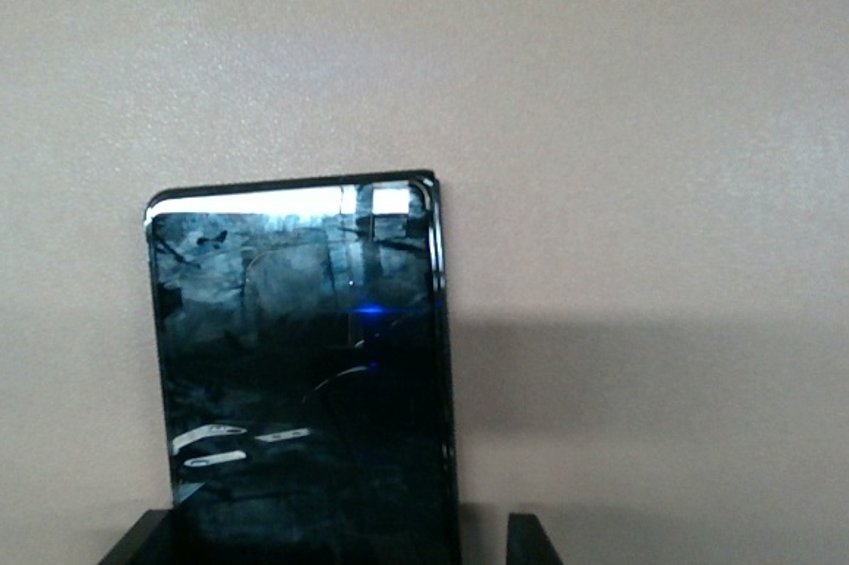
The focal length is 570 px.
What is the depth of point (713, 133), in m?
0.146
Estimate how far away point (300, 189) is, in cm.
13.4
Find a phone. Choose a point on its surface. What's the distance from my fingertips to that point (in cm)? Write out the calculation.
Where the fingertips would meet: pixel (346, 527), depth: about 16.4 cm
Phone: pixel (300, 406), depth: about 13.8 cm
Ahead = object depth - fingertip depth = 13.8 - 16.4 = -2.6 cm
Right of the fingertips: about -0.9 cm
Down from the fingertips: about -3.9 cm
Straight-line distance = sqrt(ahead^2 + right^2 + down^2) = sqrt((-2.6)^2 + (-0.9)^2 + (-3.9)^2) = 4.8 cm
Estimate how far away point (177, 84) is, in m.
0.145
